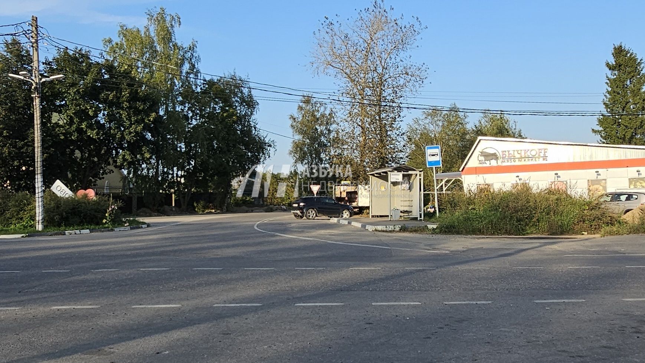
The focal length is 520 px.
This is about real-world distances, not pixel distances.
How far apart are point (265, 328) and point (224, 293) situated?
2.36 meters

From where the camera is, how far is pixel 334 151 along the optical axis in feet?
127

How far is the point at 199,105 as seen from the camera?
49.2 m

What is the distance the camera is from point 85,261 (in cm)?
1248

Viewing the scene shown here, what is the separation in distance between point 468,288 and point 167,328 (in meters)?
5.04

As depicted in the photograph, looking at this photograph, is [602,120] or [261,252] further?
[602,120]

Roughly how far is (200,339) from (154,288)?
137 inches

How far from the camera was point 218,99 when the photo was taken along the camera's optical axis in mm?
52219

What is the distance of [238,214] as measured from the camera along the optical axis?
46.0 metres

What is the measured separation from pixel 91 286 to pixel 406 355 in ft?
20.3

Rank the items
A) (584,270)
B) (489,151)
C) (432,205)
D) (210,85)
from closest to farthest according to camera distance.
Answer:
(584,270), (432,205), (489,151), (210,85)

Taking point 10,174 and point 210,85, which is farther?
point 210,85

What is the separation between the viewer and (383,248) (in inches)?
612

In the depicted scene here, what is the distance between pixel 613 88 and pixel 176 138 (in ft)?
139

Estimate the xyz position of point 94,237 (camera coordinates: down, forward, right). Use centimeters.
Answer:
(219, 2041, -888)

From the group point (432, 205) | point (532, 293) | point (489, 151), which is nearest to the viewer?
point (532, 293)

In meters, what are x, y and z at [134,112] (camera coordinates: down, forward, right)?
(-5.26, 39.84, -14.26)

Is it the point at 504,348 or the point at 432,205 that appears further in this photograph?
the point at 432,205

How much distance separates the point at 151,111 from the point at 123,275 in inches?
1295

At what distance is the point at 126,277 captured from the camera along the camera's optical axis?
32.9 ft

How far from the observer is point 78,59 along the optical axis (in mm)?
38688

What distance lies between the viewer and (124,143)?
40.5 metres

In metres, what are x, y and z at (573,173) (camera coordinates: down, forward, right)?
(-0.54, 35.22, 16.85)
